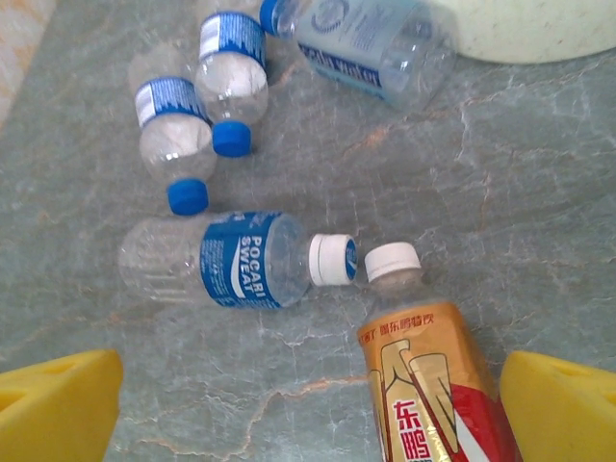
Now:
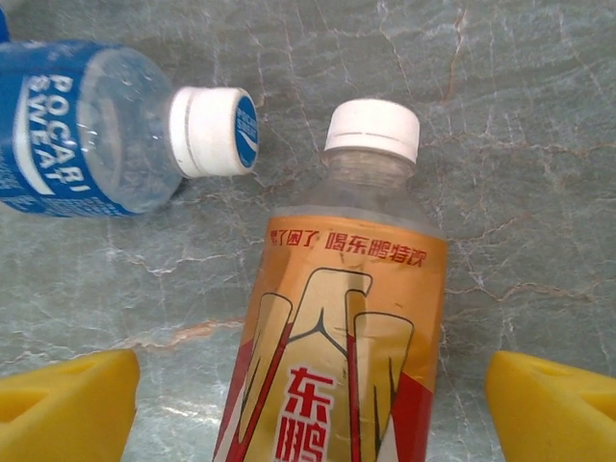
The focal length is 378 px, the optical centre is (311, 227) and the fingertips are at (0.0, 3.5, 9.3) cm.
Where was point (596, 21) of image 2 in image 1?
[580, 177]
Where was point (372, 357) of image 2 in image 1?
[427, 380]
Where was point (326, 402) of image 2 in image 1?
[416, 415]
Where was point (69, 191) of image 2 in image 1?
[254, 296]
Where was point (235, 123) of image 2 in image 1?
[345, 257]
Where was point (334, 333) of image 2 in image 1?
[403, 376]
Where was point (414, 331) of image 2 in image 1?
[447, 357]
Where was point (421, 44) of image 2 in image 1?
[460, 195]
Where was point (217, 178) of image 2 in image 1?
[332, 285]
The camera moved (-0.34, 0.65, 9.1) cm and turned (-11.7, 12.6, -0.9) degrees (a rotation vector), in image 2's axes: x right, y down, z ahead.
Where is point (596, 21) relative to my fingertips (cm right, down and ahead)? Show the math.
In image 1: (580, 177)
Lens distortion: small
Corrected for the turn = (580, 177) rotated by (11.7, -12.6, 0.9) degrees = (480, 109)
Parallax in x = 480 - 596 = -116 px
Pixels from centre = 480 - 311 = 169 px
Depth = (focal length * move right - pixels from centre * move ahead) / parallax = (378 * (-0.34) - 169 * 9.1) / (-116) = (-128.52 - 1537.9) / (-116) = -1666.42 / (-116) = 14.4 cm
Right of the camera = (x - centre x) * depth / focal length = (596 - 311) * 14.4 / 378 = 10.9 cm
Down from the camera = (y - centre y) * depth / focal length = (21 - 227) * 14.4 / 378 = -7.8 cm
Offset = (right, down, depth) - fingertips = (10.9, -7.8, 14.4) - (0.0, 3.5, 9.3) = (10.9, -11.3, 5.1) cm
If I closed now, would that point be between the fingertips? no
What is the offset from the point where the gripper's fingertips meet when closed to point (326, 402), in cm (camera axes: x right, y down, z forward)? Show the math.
In image 1: (416, 415)
Lens distortion: small
Corrected for the turn = (416, 415) rotated by (11.7, -12.6, 0.9) degrees = (324, 323)
Parallax in y = 323 - 402 = -79 px
Pixels from centre = 323 - 227 = 96 px
Depth = (focal length * move down - pixels from centre * move ahead) / parallax = (378 * 0.65 - 96 * 9.1) / (-79) = (245.7 - 873.6) / (-79) = -627.9 / (-79) = 7.9 cm
Right of the camera = (x - centre x) * depth / focal length = (326 - 311) * 7.9 / 378 = 0.3 cm
Down from the camera = (y - centre y) * depth / focal length = (402 - 227) * 7.9 / 378 = 3.7 cm
Offset = (right, down, depth) - fingertips = (0.3, 3.7, 7.9) - (0.0, 3.5, 9.3) = (0.3, 0.2, -1.4) cm
If I closed now, would that point be between the fingertips? yes
